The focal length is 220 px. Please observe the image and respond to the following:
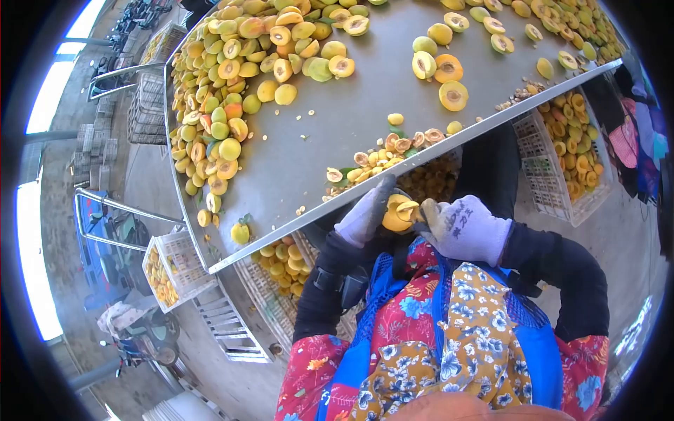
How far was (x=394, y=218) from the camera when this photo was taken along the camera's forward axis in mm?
343

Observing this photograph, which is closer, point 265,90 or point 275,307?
point 265,90

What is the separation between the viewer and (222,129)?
0.484m

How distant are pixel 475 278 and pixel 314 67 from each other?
0.509 metres

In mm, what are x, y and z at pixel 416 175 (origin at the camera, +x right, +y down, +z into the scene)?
(235, -111, 688)

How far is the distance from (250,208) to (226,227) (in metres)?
0.127

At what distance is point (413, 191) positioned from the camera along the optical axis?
2.334 feet

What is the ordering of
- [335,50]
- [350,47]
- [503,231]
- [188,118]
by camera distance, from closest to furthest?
[503,231], [335,50], [350,47], [188,118]

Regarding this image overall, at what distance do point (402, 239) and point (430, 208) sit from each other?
0.326 m

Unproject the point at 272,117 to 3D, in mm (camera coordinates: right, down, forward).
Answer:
(-195, -238, 505)

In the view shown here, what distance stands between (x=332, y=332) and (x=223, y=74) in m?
0.699

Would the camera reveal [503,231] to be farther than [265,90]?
No

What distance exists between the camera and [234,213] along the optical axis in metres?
0.574

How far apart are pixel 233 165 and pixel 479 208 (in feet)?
1.866

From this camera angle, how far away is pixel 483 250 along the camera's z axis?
9.58 inches

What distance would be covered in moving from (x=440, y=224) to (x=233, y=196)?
0.546 m

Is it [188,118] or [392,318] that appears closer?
[392,318]

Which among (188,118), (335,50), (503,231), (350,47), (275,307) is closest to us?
(503,231)

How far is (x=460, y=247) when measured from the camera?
0.258 m

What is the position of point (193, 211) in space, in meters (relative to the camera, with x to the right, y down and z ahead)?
(-0.539, 0.009, 0.621)

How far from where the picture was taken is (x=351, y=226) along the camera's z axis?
0.330 meters

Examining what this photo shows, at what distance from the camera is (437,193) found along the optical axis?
70.4cm

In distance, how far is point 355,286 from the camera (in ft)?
1.078
